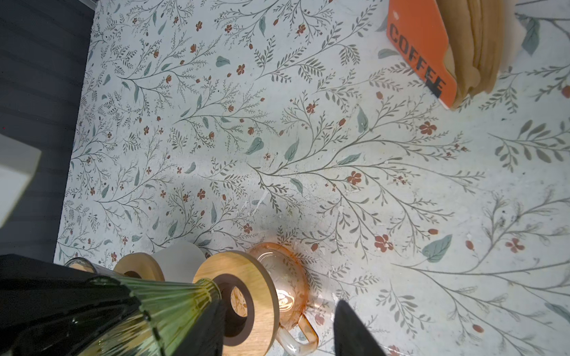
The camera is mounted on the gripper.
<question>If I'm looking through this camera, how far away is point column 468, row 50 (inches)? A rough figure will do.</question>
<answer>About 8 in from the camera.</answer>
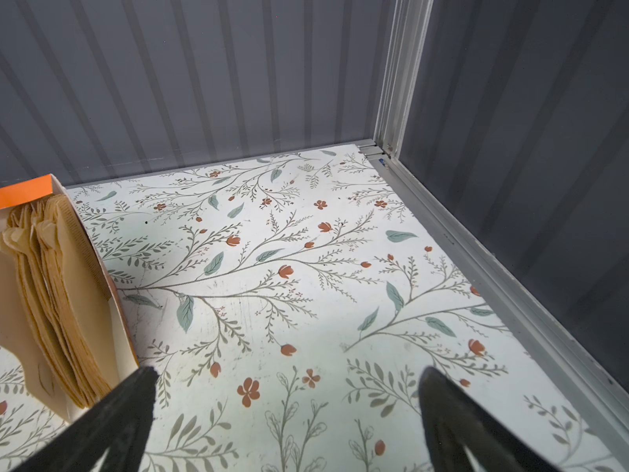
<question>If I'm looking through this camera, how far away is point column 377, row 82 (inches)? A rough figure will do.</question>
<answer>About 18 in from the camera.</answer>
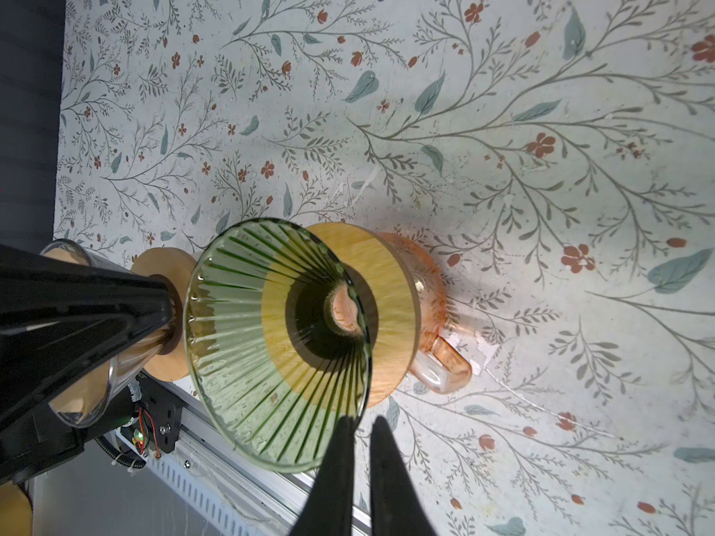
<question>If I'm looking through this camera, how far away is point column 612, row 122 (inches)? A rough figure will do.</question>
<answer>About 7 in from the camera.</answer>
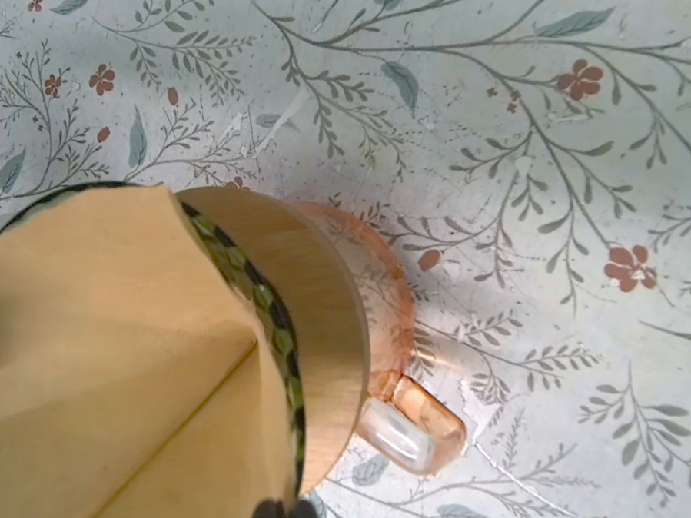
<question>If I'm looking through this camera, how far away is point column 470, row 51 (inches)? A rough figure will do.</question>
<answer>About 9 in from the camera.</answer>
